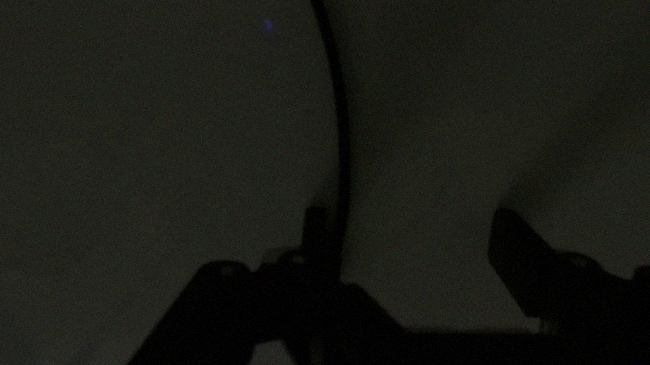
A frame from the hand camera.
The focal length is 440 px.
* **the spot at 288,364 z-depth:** 190mm
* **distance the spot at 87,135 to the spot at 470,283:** 156mm
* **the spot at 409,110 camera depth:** 155mm
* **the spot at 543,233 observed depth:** 171mm
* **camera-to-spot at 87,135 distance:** 157mm
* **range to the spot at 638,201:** 167mm
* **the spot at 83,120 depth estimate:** 155mm
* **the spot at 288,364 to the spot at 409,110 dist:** 119mm
